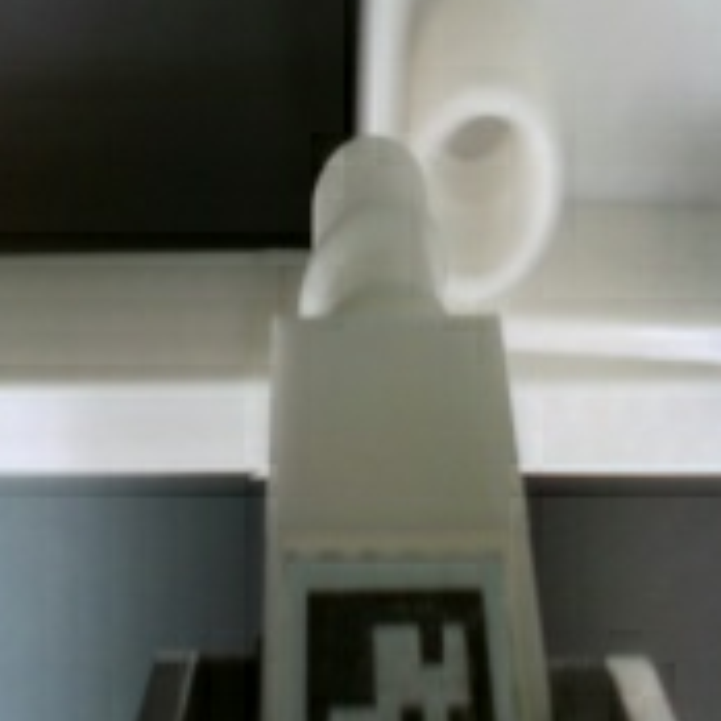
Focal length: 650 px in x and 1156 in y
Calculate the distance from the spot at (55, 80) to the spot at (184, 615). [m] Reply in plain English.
Straight-line distance, the spot at (55, 80) to the spot at (184, 615): 0.139 m.
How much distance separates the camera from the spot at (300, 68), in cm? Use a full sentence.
The spot at (300, 68) has a depth from the camera of 16.4 cm.
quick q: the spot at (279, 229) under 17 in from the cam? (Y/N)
Y
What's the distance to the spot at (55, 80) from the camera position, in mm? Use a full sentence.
The spot at (55, 80) is at a depth of 168 mm.
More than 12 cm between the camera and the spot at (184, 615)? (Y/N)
Y
